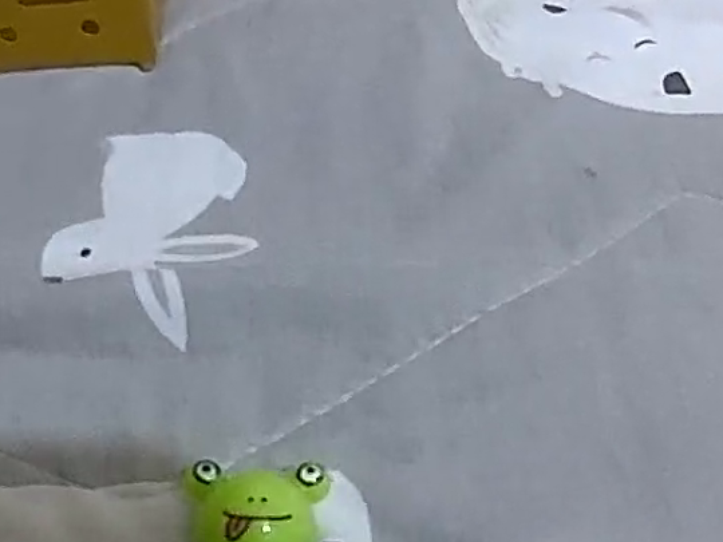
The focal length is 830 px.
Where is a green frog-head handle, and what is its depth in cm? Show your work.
Position in the image: (248, 517)
Opposite edges: (193, 514), (315, 518)
Span in pixels = √((315 - 193)² + (518 - 514)²) = 122 px
Physical span ≈ 1.8 cm
Depth = focal length × physical span / span in pixels = 830 × 1.8 / 122 = 12.2 cm
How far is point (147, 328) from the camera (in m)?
0.155
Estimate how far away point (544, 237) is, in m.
0.164
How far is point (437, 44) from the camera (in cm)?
20.1
